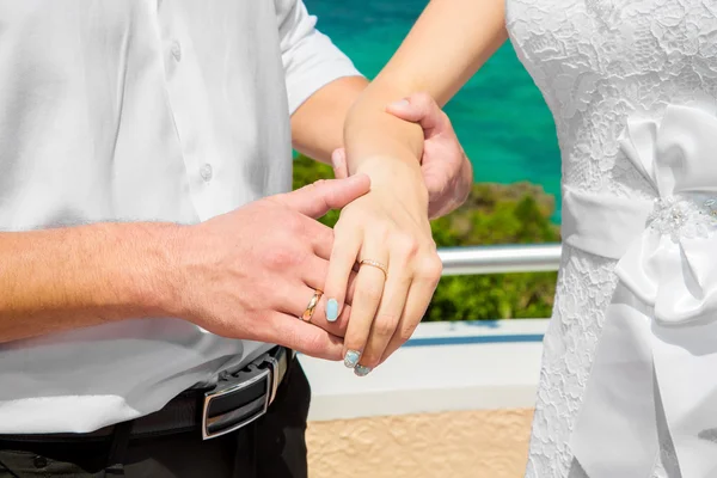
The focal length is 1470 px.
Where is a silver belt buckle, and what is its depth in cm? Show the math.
Pixel: (234, 392)
Opposite edges: (202, 434), (277, 363)
Size in pixels = √((277 - 202)² + (434 - 363)²) = 103 px
True size ≈ 8.1 cm
Distance = focal length × true size / size in pixels = 1470 × 8.1 / 103 = 115.6 cm
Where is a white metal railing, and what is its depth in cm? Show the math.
Pixel: (501, 258)
Opposite edges: (441, 259), (559, 256)
Size in pixels = √((559 - 441)² + (259 - 256)²) = 118 px
True size ≈ 12.9 cm
Distance = focal length × true size / size in pixels = 1470 × 12.9 / 118 = 160.7 cm
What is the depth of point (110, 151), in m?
1.088
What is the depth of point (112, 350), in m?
1.091
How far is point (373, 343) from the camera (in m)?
1.058
